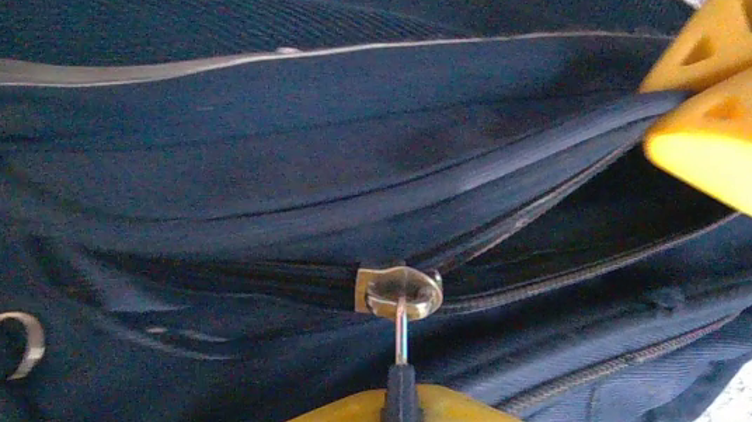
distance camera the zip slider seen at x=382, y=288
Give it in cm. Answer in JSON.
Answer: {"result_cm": 8}
